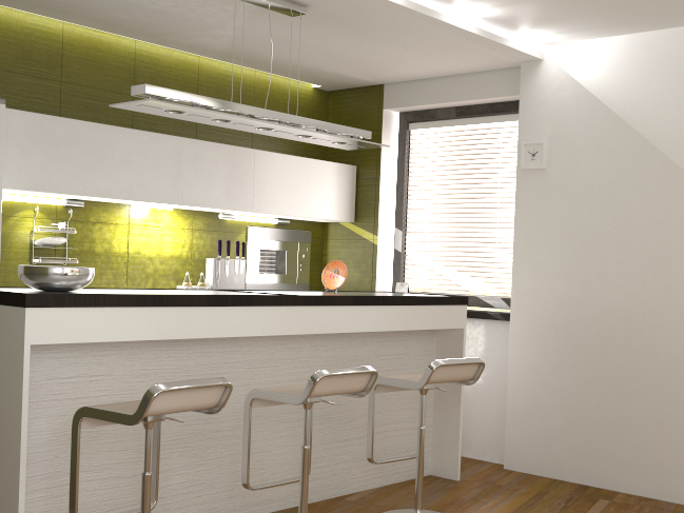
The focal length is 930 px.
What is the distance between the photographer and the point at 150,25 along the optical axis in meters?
5.59

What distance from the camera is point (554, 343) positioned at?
5.88 m

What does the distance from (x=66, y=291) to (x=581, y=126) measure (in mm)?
3377

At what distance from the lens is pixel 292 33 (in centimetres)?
562

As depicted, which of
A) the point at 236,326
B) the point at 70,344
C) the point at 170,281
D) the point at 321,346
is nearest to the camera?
the point at 70,344

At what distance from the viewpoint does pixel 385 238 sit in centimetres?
710

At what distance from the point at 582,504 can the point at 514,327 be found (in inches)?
50.8

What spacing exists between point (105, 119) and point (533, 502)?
347cm

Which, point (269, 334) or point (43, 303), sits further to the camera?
point (269, 334)

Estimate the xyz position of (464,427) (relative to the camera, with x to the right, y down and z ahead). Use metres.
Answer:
(0.85, 1.19, 6.45)

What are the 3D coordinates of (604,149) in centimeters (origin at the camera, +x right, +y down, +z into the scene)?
(160, -66, 572)

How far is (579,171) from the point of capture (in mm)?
5823

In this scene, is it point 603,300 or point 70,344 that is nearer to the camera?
point 70,344

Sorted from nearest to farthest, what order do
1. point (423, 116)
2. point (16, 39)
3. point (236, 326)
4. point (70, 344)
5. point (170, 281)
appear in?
point (70, 344)
point (236, 326)
point (16, 39)
point (170, 281)
point (423, 116)

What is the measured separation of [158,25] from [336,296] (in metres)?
2.04

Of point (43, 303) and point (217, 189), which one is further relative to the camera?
point (217, 189)

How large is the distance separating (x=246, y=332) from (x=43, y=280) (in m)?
0.97

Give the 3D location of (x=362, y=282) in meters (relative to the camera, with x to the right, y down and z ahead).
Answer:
(0.15, 0.20, 7.12)

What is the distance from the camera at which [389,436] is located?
552 centimetres

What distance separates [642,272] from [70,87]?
361cm

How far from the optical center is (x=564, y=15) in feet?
17.4

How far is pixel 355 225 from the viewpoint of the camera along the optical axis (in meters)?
7.19

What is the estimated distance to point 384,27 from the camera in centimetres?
540
